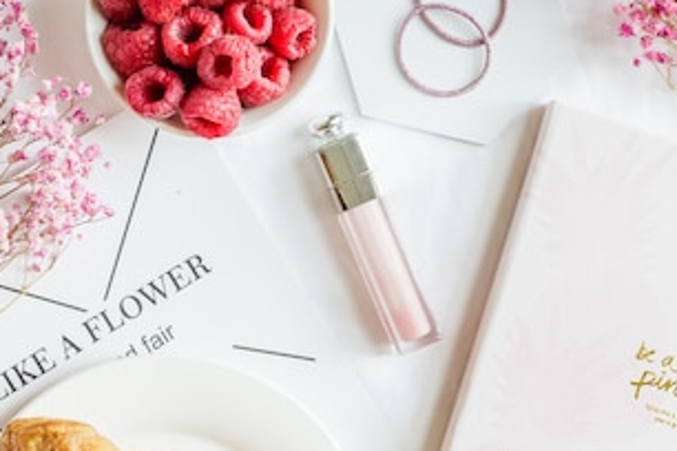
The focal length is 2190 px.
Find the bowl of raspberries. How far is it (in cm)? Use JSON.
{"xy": [209, 16], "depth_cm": 90.9}
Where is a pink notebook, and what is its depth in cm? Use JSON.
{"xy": [636, 365], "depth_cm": 98.6}
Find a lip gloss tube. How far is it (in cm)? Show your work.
Location: (372, 237)
Endpoints: (324, 120), (417, 348)
Size in the image = √((417 - 324)² + (348 - 120)²) = 246 px
Real size ≈ 10.8 cm
Depth = focal length × real size / size in the image = 2190 × 10.8 / 246 = 96.1 cm
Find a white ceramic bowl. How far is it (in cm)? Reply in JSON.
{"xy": [306, 1], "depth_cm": 92.9}
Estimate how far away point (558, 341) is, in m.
0.981
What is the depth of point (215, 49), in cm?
90.5
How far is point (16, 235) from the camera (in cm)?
91.9
